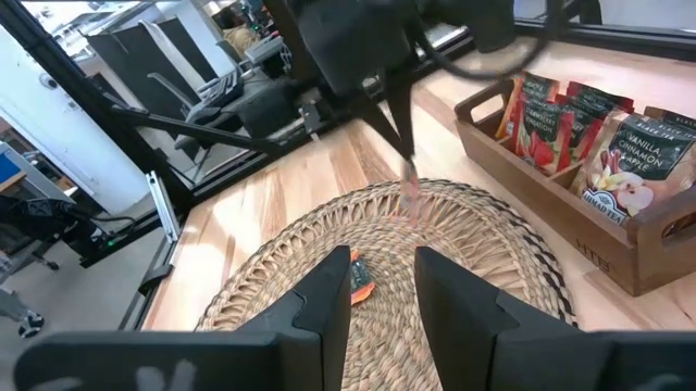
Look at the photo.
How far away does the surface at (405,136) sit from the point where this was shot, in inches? 10.6 in
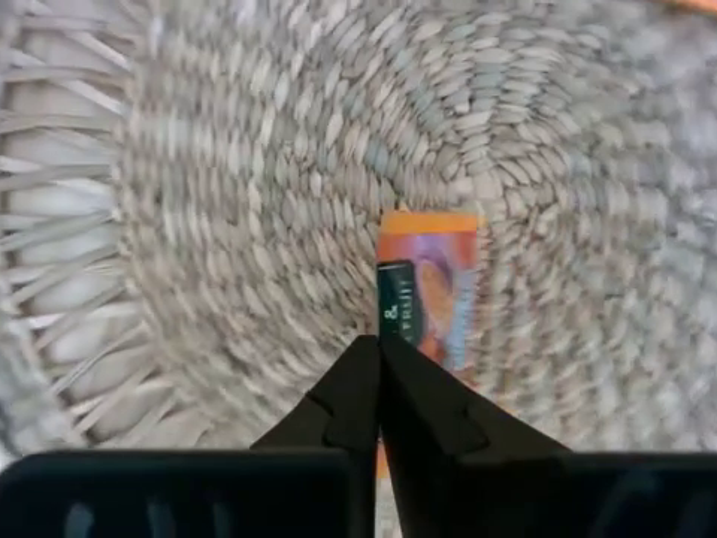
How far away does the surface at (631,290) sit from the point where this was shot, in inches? 7.0 in
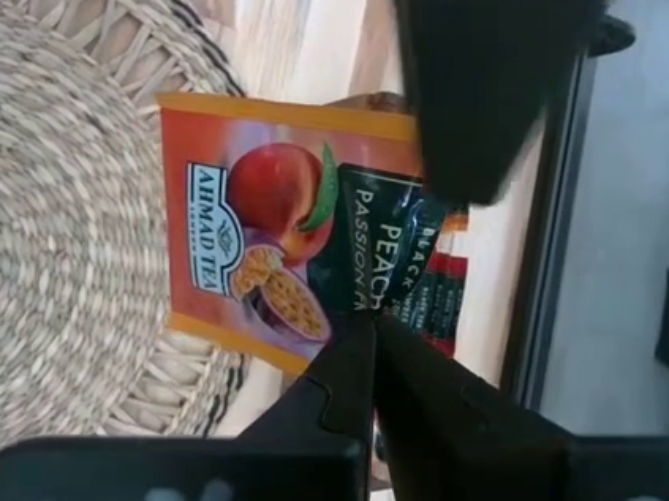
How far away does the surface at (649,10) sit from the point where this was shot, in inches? 90.0 in
